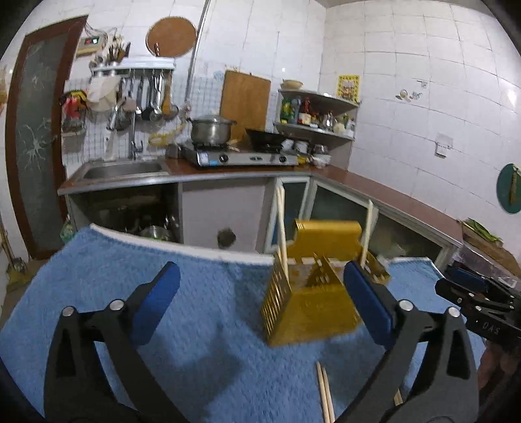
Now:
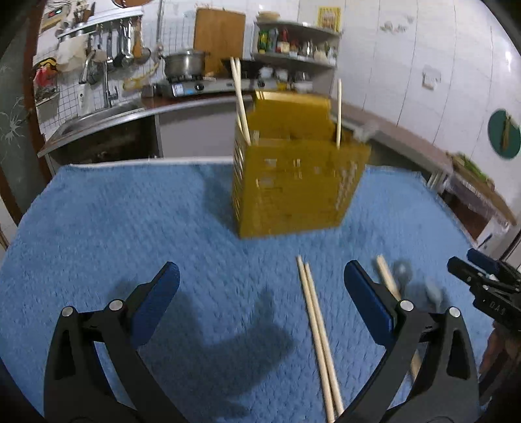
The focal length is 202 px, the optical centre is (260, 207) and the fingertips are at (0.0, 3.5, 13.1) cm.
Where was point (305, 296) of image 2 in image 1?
[321, 393]
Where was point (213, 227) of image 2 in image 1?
[245, 335]
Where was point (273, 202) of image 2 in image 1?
[301, 320]
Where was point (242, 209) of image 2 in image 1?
[275, 328]
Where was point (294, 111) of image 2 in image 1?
[328, 237]
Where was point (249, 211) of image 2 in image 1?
[281, 328]
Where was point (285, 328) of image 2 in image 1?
[303, 419]
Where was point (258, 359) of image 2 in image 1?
out of view
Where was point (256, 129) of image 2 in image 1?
[293, 256]
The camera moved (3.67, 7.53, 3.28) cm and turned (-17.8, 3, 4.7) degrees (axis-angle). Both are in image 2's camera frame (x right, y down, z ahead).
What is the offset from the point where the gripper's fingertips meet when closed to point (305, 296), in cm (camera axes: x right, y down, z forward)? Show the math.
In image 1: (321, 393)
Lens distortion: too large to triangulate
Estimated depth ≈ 19.8 cm
Right of the camera ≈ 4.8 cm
Down from the camera ≈ 9.5 cm
Offset = (right, down, depth) − fingertips = (4.8, 9.5, 19.8) − (0.0, 3.5, 13.1) = (4.8, 6.0, 6.7) cm
Between the fingers? no
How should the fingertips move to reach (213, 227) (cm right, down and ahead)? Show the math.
In image 1: (245, 335)
Lens distortion: too large to triangulate
Estimated depth ≈ 25.9 cm
Right of the camera ≈ -6.1 cm
Down from the camera ≈ 2.7 cm
Offset = (right, down, depth) − fingertips = (-6.1, 2.7, 25.9) − (0.0, 3.5, 13.1) = (-6.1, -0.8, 12.8) cm
Between the fingers? no
